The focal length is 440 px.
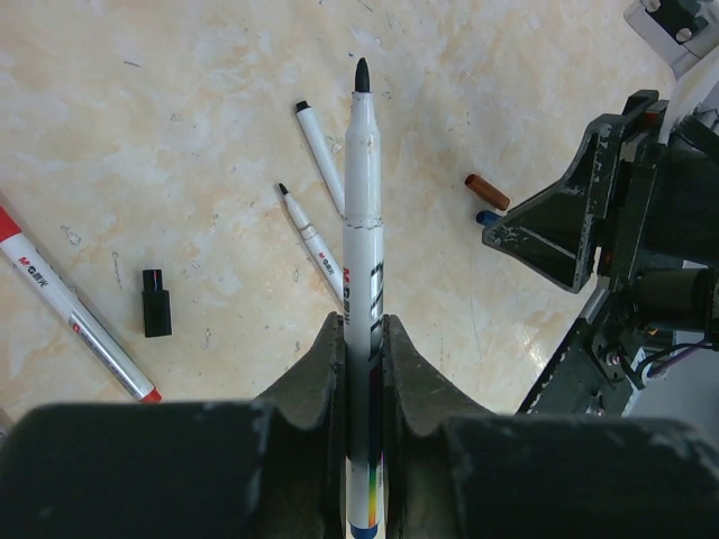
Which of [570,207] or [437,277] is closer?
[570,207]

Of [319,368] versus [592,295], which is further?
[592,295]

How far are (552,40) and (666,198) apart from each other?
0.251m

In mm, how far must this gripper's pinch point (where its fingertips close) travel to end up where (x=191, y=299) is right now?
126

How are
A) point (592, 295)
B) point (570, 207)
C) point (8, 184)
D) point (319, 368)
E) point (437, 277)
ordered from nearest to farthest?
1. point (319, 368)
2. point (8, 184)
3. point (570, 207)
4. point (437, 277)
5. point (592, 295)

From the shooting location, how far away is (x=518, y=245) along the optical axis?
290 mm

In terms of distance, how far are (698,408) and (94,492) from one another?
2.279 ft

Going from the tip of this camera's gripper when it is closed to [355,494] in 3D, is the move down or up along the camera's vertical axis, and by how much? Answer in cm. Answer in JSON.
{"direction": "down", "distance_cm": 4.3}

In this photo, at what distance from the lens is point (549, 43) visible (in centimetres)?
39.7

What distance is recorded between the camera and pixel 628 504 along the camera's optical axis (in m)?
0.030

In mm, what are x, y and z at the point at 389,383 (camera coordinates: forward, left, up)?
(94, -5, -24)

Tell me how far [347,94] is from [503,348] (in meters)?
0.233

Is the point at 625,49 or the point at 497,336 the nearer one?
the point at 497,336

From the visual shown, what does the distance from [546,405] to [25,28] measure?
1.425 feet

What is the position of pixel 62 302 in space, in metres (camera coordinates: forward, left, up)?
(0.195, 0.136, -0.015)

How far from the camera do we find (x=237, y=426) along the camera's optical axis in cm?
3.6

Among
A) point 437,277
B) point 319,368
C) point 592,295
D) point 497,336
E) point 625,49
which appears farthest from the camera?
point 625,49

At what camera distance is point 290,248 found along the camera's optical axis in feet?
0.865

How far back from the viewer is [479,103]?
1.142ft

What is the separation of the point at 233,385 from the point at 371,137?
7.58 inches

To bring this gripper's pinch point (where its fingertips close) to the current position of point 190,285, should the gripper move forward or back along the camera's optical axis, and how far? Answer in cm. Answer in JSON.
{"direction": "forward", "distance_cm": 8.4}

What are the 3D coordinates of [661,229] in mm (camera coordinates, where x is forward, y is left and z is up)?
(224, -153, 21)

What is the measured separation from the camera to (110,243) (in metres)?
0.214

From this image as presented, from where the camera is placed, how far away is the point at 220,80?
24.2cm

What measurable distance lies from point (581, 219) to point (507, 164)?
0.132 metres

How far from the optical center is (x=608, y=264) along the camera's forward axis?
0.248m

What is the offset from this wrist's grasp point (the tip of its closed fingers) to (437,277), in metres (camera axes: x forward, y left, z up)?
(0.176, -0.052, 0.013)
